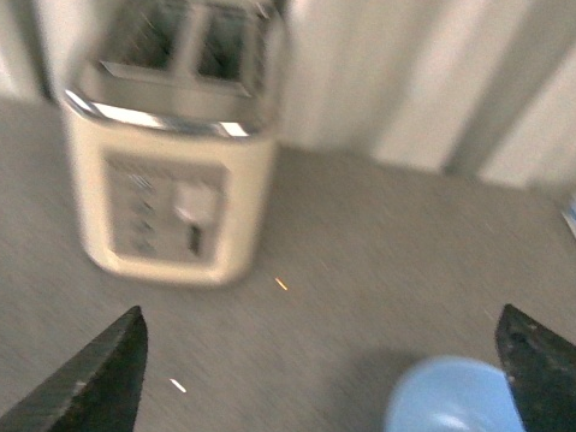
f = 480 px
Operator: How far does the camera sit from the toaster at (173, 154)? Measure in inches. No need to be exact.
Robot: about 14 inches
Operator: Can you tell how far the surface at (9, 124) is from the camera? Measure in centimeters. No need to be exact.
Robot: about 64 centimeters
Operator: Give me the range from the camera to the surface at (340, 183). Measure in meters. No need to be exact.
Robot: about 0.69 meters
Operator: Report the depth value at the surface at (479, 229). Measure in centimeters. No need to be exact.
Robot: about 66 centimeters
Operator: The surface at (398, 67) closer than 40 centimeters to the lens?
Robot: no
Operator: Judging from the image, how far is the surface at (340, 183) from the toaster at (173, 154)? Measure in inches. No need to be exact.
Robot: about 15 inches
